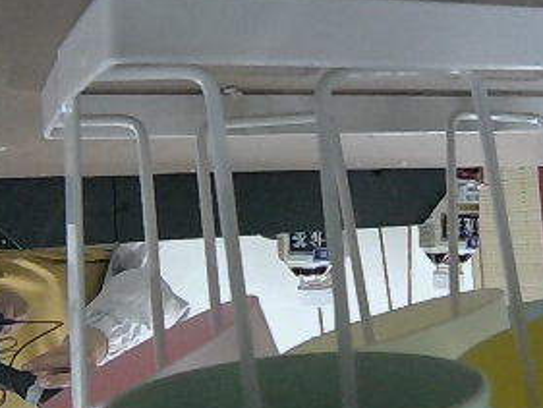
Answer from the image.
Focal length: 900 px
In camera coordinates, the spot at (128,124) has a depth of 261 millimetres.
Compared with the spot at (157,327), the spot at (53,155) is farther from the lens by 208 millimetres.
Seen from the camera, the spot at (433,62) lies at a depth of 177 millimetres.
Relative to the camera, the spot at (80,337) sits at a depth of 213 millimetres.
